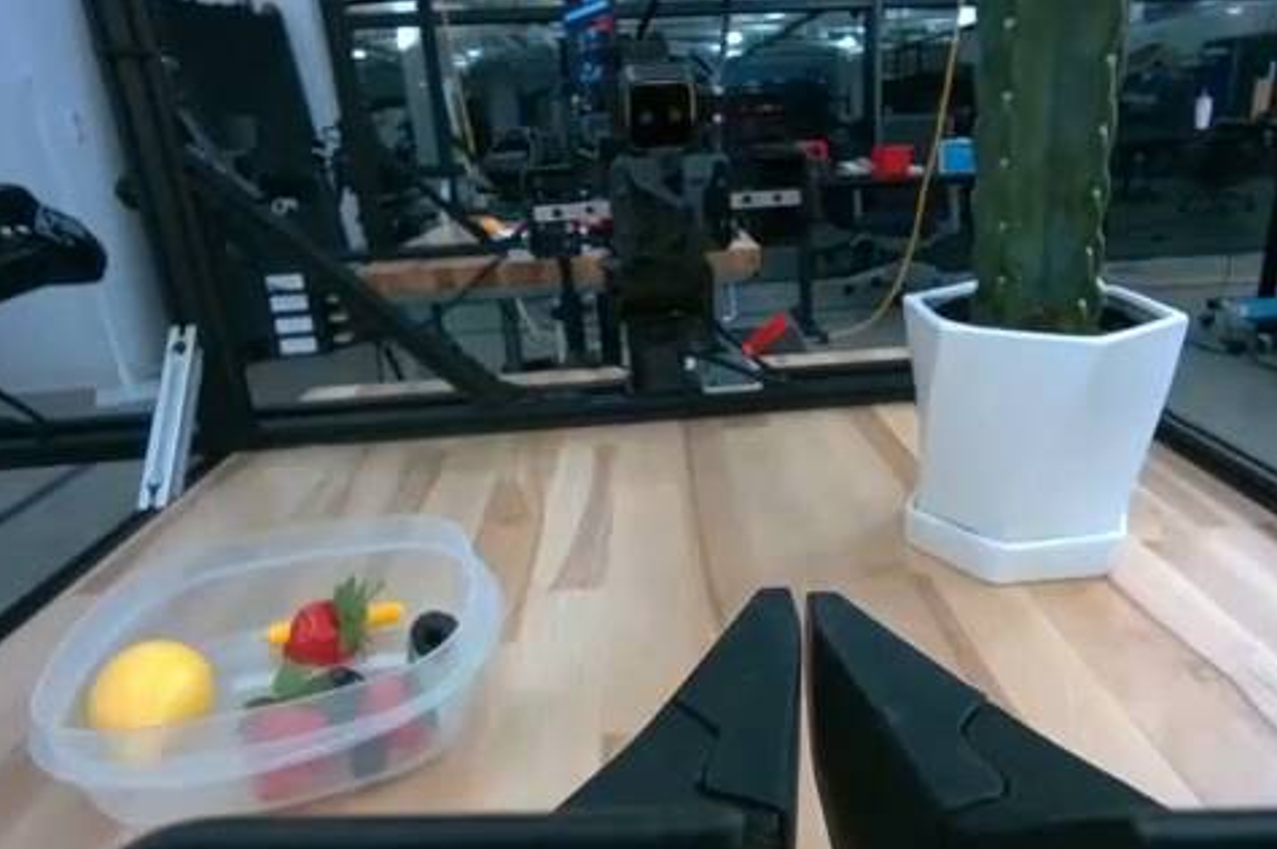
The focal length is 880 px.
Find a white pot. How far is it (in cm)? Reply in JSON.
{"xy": [1039, 401], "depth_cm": 43.0}
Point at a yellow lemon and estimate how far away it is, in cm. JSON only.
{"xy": [154, 691], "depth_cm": 35.1}
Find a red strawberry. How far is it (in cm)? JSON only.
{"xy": [272, 724], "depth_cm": 31.0}
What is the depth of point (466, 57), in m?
3.387
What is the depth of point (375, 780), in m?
0.339
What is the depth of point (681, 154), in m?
0.550
